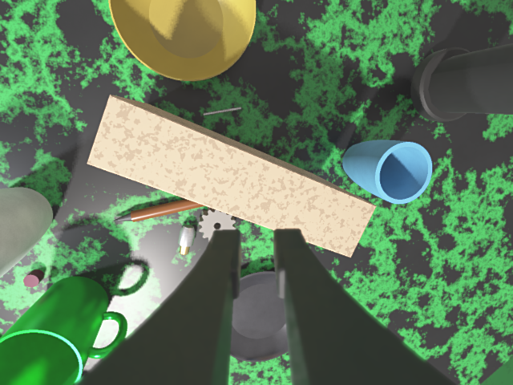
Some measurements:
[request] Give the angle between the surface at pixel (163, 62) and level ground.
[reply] 51°
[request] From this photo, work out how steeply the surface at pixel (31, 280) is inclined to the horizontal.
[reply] 1°
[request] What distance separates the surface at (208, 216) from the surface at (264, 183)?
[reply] 156 mm
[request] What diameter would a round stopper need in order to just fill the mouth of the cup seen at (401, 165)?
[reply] 56 mm
